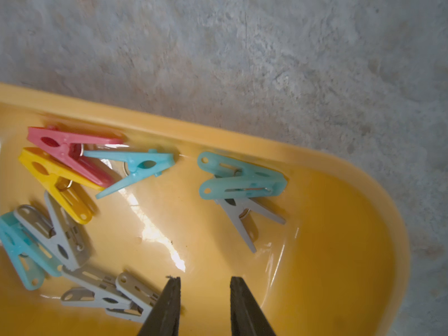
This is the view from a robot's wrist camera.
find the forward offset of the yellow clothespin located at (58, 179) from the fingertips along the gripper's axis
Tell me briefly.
Close to 4.5 cm.
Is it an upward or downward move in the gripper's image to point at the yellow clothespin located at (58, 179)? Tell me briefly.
Needs to go up.
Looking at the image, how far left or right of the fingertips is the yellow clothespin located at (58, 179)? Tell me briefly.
From here, 9.7 cm left.
